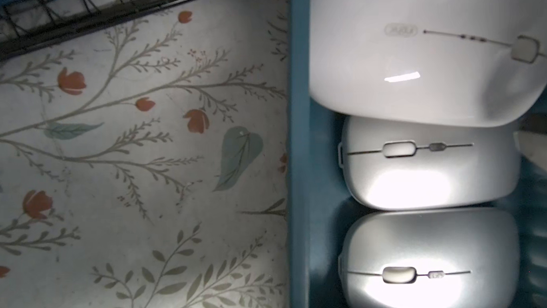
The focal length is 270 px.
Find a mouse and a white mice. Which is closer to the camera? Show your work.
Mouse: pixel (428, 266), depth ≈ 12.7 cm
White mice: pixel (439, 21), depth ≈ 9.9 cm
Depths: 9.9 < 12.7
Answer: white mice
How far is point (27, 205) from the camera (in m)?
0.12
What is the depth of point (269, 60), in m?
0.14
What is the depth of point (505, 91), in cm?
10.7
